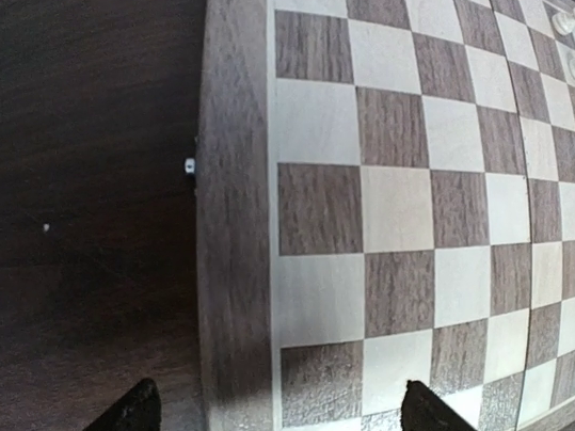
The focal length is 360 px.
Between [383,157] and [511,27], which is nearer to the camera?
[383,157]

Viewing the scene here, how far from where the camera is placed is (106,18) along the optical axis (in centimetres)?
13.2

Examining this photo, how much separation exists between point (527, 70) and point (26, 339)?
271mm

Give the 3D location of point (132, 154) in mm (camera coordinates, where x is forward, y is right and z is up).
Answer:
(131, -61, 24)

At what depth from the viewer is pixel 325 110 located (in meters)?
0.12

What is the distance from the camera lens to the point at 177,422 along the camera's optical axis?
0.414ft

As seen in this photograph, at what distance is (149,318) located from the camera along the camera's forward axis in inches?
5.04

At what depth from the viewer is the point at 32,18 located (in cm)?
12.3

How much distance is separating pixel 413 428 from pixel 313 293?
2.13 inches

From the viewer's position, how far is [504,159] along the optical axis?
0.464 ft

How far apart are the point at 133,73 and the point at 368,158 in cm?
10.2

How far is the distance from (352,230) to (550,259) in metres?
0.11

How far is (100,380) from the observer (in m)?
0.12

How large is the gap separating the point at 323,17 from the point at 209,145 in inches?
2.74

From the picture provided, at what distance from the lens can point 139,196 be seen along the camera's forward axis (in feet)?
0.43

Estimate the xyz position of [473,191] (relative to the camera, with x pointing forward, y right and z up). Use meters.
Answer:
(0.136, 0.077, 0.010)

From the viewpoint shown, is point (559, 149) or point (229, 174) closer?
point (229, 174)

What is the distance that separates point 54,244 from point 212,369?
0.08 meters

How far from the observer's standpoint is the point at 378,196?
12.5 centimetres

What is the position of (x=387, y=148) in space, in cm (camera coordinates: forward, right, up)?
(12.8, 3.7, 2.5)

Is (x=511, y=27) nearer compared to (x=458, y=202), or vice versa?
(x=458, y=202)
